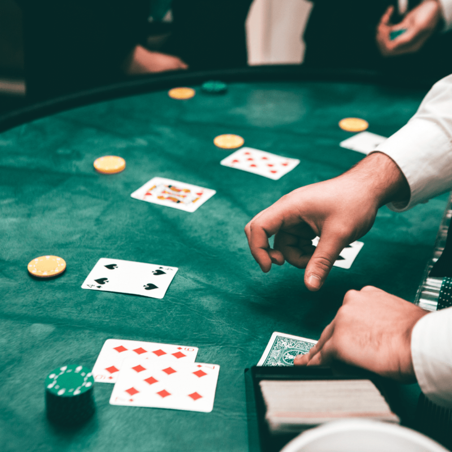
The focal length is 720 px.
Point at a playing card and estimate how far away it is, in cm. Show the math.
Pixel: (166, 385)
Endpoints: (115, 384), (216, 385)
Size in the image = √((216 - 115)² + (385 - 384)²) = 101 px
True size ≈ 8.6 cm
Distance = focal length · true size / size in the image = 720 · 8.6 / 101 = 61.3 cm
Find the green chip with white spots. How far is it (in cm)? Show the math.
Pixel: (69, 381)
Endpoints: (45, 384), (93, 377)
Size in the image = √((93 - 45)² + (384 - 377)²) = 49 px
True size ≈ 3.9 cm
Distance = focal length · true size / size in the image = 720 · 3.9 / 49 = 57.3 cm
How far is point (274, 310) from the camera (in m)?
0.712
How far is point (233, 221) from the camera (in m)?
0.854
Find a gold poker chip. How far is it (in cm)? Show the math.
Pixel: (47, 266)
Endpoints: (28, 268), (65, 264)
Size in the image = √((65 - 28)² + (268 - 264)²) = 37 px
True size ≈ 3.8 cm
Distance = focal length · true size / size in the image = 720 · 3.8 / 37 = 73.9 cm
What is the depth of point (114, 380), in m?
0.618
